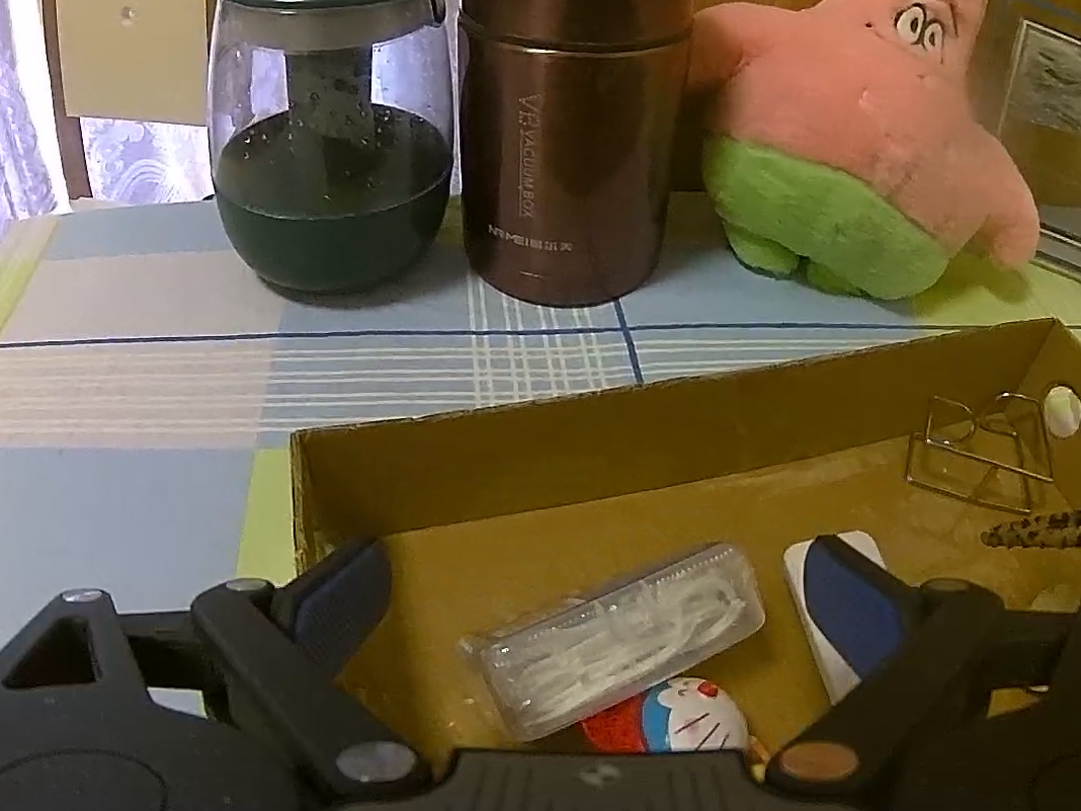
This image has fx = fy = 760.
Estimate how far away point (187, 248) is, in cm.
38.2
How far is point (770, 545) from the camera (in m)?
0.285
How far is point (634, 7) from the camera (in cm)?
29.7
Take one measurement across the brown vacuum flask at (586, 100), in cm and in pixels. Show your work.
Real span ≈ 10.2 cm
Opposite edges: (459, 94), (678, 106)
Span in pixels = √((678 − 459)² + (106 − 94)²) = 219 px
